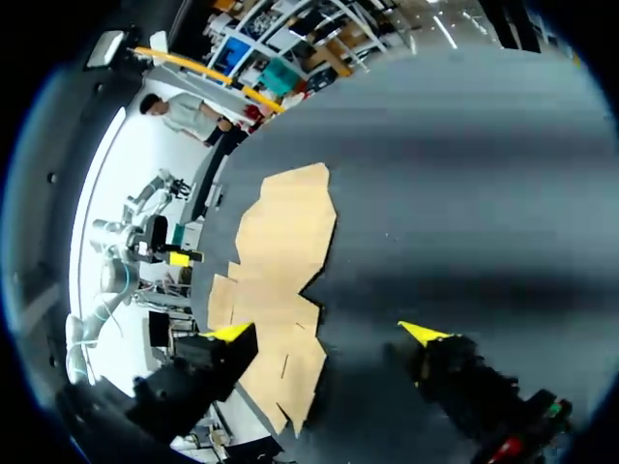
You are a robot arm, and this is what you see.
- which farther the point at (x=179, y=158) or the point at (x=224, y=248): The point at (x=179, y=158).
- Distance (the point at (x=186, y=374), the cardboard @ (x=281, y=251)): 10 inches.
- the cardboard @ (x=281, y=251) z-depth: 12 inches.
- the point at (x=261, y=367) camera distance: 11 inches.
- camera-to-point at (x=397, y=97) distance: 8 inches.
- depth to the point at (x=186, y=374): 2 inches.
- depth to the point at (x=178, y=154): 89 inches.
